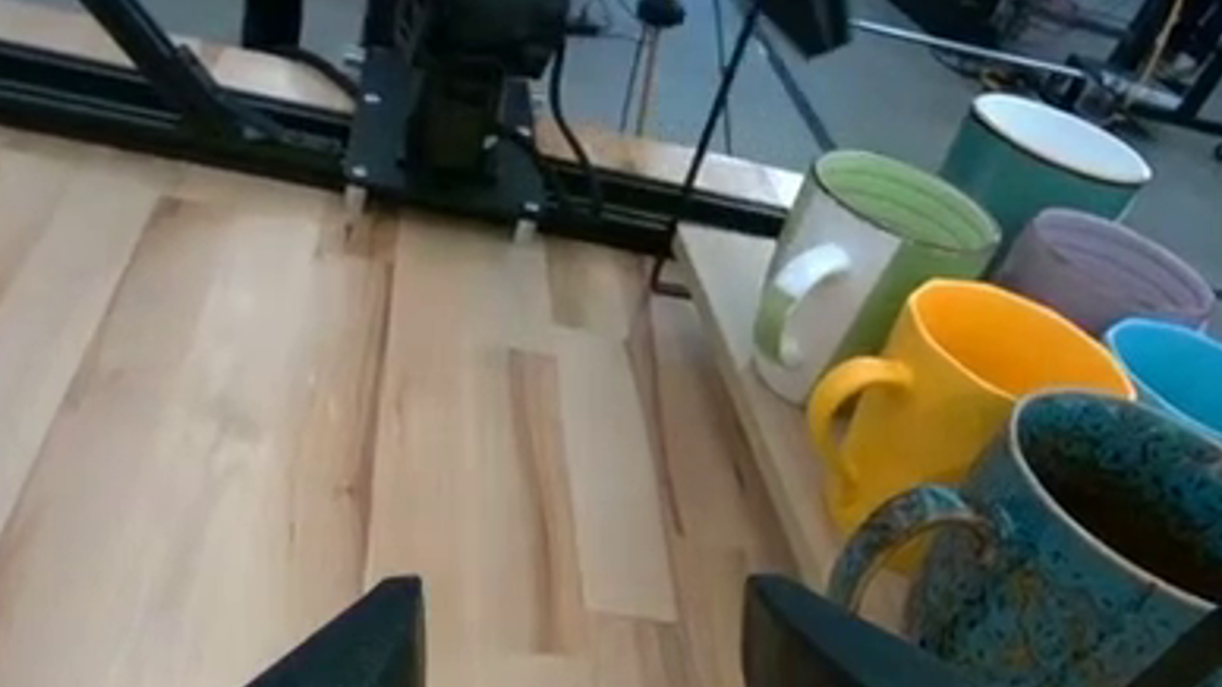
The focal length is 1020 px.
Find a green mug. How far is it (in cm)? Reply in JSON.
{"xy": [1028, 162], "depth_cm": 50.2}
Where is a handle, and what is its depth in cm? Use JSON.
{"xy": [817, 263], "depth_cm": 44.9}
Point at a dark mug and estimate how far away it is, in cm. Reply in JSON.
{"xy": [1132, 512], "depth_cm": 35.1}
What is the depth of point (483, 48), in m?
0.58
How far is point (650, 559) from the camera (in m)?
0.46
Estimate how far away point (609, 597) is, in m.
0.44
